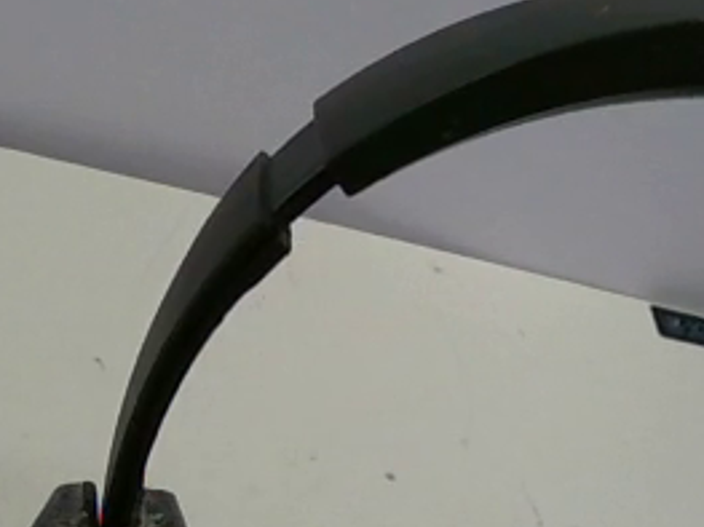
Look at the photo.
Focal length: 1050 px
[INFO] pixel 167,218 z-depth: 29.9 inches
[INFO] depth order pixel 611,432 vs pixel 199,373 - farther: pixel 611,432
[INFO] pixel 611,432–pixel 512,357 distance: 3.6 inches
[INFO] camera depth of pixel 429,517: 27.4 inches
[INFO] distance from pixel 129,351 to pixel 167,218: 5.0 inches
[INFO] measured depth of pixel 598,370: 34.1 inches
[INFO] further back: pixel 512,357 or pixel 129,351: pixel 512,357
